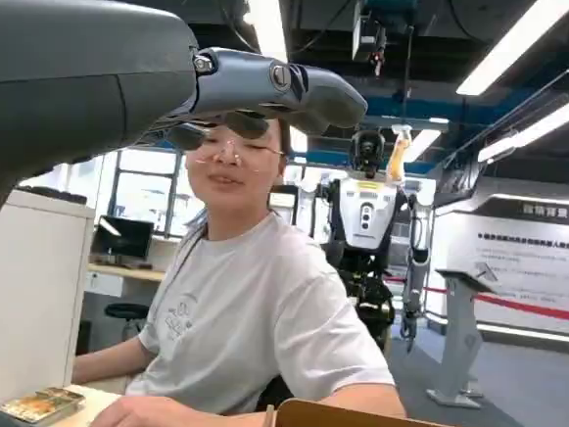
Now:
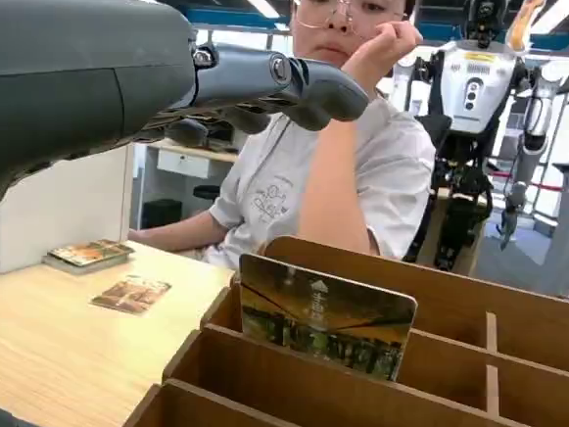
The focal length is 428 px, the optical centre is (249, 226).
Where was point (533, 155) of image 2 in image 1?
[421, 266]
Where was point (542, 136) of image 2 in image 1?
[425, 250]
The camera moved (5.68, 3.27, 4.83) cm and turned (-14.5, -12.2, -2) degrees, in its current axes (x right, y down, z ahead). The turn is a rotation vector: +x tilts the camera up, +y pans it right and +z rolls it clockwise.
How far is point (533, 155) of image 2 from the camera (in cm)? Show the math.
In image 1: (421, 266)
Lens distortion: small
Corrected for the turn = (421, 266) rotated by (14.5, 12.2, 2) degrees = (541, 163)
Parallax in x = 541 - 533 = 8 px, too small to triangulate
Depth by eye ~ 169.8 cm
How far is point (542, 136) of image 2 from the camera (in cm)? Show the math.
In image 1: (425, 250)
Lens distortion: small
Corrected for the turn = (425, 250) rotated by (14.5, 12.2, 2) degrees = (549, 145)
Parallax in y = 145 - 136 = 9 px, too small to triangulate
Depth by eye ~ 165.2 cm
